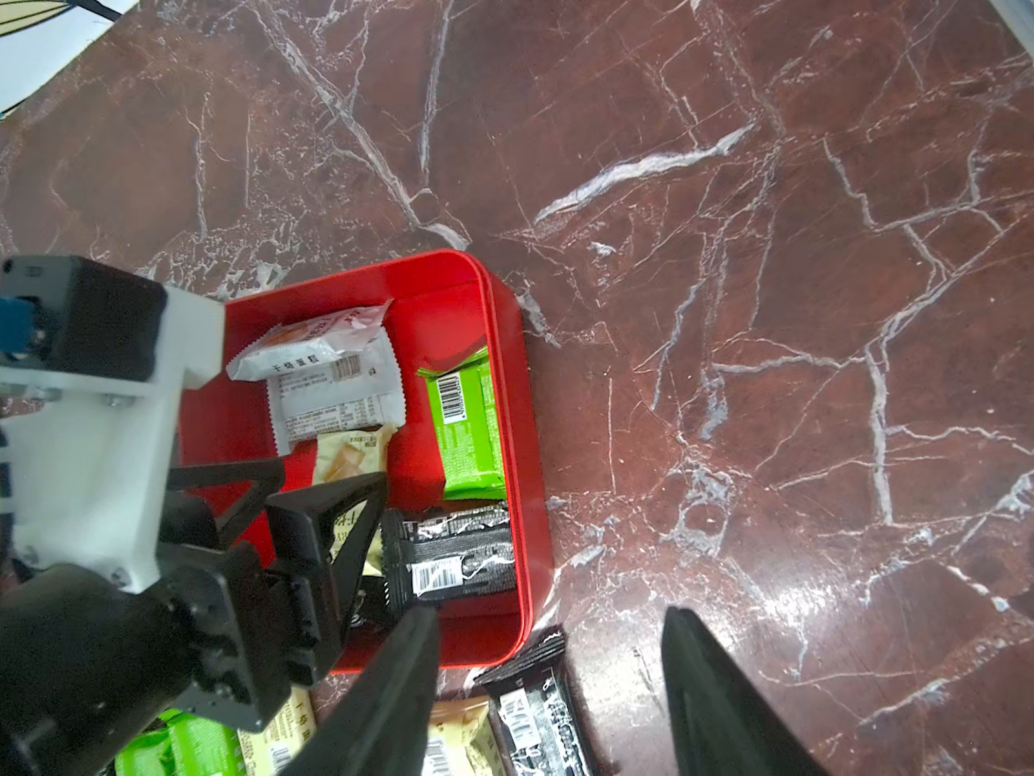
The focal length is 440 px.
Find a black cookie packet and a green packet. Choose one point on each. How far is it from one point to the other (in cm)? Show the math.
Black cookie packet: at (526, 685), depth: about 23.6 cm
Green packet: at (461, 402), depth: about 25.1 cm
Gap in the image plane: about 14.7 cm
Depth gap = 25.1 - 23.6 = 1.5 cm
Distance = sqrt(gap in the image plane^2 + depth gap^2) = sqrt(14.7^2 + 1.5^2) = 14.8 cm
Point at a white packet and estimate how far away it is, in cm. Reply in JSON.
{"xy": [345, 394], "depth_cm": 26.7}
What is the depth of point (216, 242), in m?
0.318
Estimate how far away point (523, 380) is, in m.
0.245
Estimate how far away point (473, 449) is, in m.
0.247
